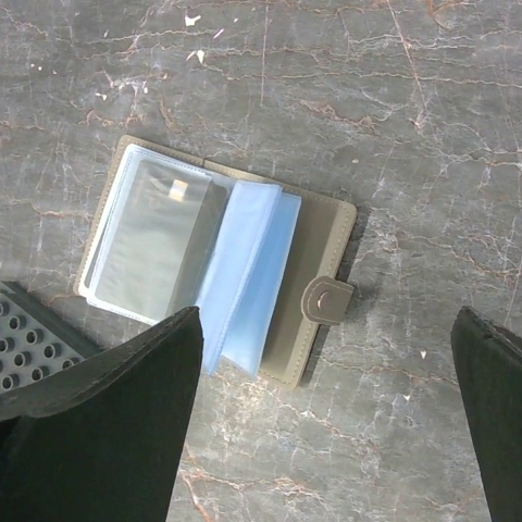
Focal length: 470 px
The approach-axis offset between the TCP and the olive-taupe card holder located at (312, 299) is 1.8 inches.
